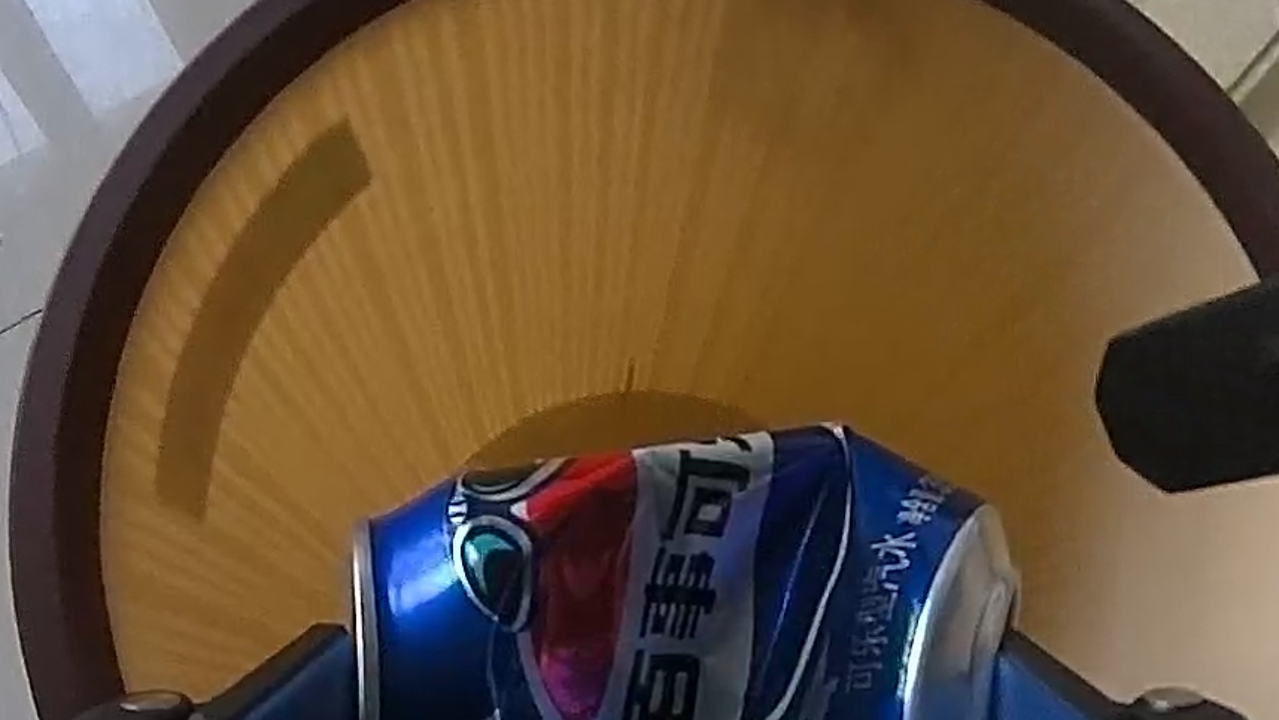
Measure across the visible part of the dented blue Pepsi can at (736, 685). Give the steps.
Physical size ≈ 7.9 cm
Opposite edges: (359, 678), (990, 690)
Size in pixels = √((990 − 359)² + (690 − 678)²) = 631 px
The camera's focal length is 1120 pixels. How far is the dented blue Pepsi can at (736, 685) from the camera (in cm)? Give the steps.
Depth = focal length × physical size / size in pixels = 1120 × 7.9 / 631 = 14.0 cm
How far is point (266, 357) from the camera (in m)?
0.242
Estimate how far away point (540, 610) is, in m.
0.136
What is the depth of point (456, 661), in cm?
13.1
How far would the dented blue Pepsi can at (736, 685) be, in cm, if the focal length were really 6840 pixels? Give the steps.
Depth = focal length × physical size / size in pixels = 6840 × 7.9 / 631 = 85.6 cm
